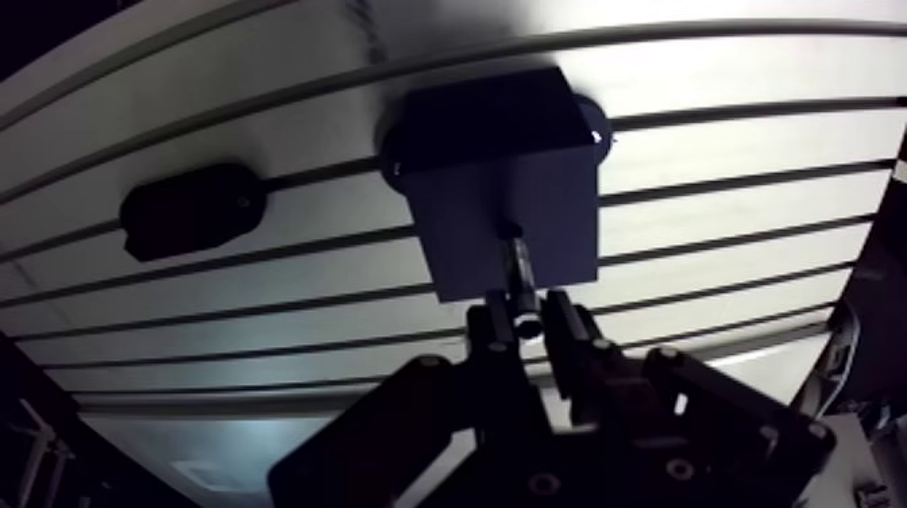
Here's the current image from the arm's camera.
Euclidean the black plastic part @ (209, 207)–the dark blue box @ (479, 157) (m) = 0.163
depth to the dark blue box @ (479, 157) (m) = 0.187
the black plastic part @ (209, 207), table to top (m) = 0.027
